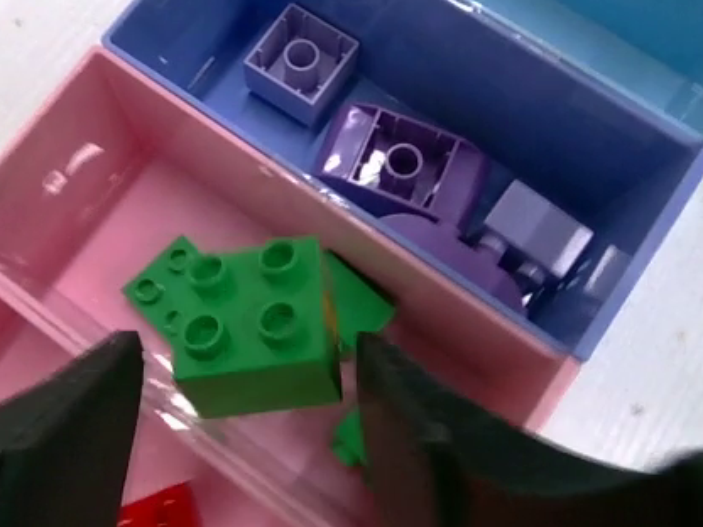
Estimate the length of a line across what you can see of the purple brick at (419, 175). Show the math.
True size ~ 5.9 cm
Endpoints: (323, 142), (478, 195)
Size in the image = sqrt((478 - 323)**2 + (195 - 142)**2) = 164 px
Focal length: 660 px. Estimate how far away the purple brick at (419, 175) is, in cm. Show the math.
Depth = focal length * true size / size in the image = 660 * 5.9 / 164 = 23.7 cm
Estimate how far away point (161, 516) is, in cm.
21.5
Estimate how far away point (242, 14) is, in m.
0.260
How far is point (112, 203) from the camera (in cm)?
25.9
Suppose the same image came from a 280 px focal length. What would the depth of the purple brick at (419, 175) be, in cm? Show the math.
Depth = focal length * true size / size in the image = 280 * 5.9 / 164 = 10.1 cm
